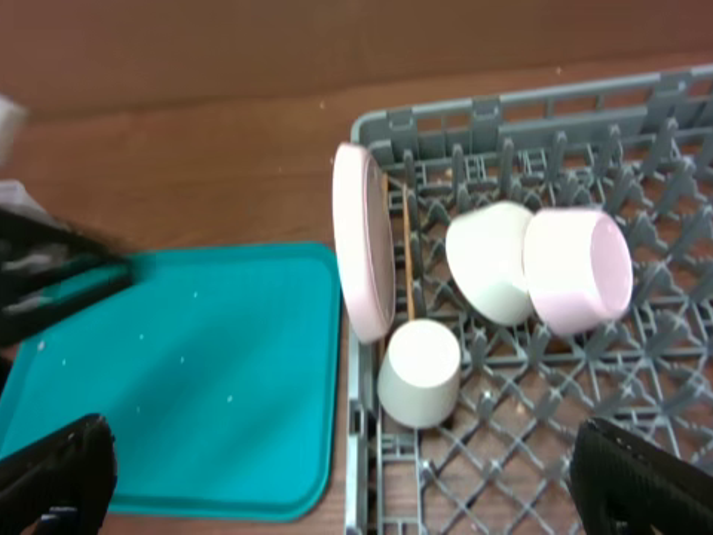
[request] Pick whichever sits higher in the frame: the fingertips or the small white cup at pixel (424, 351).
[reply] the small white cup at pixel (424, 351)
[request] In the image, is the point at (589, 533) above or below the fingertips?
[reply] below
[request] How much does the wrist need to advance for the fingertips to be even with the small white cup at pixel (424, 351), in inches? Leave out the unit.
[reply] 9.7
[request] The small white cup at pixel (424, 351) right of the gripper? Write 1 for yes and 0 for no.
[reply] 1
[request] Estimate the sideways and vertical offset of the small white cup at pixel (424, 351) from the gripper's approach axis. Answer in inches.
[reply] 2.5 to the right / 5.8 down
